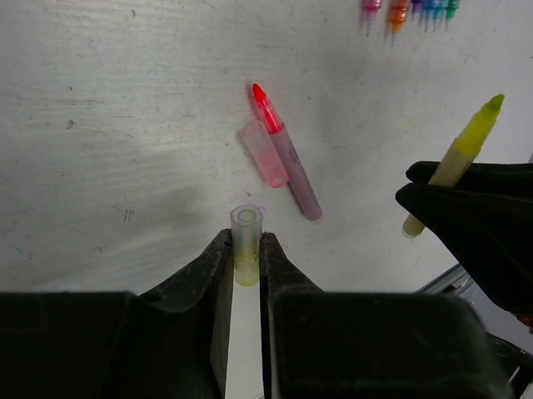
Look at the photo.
- Longest side of the pink cap at <254, 135> — how long? Round it. Tell me briefly.
- Looks like 4 cm.
- Farther one, the pink pen at <298, 182> or the yellow pen at <465, 147>? Answer in a sentence.
- The pink pen is further.
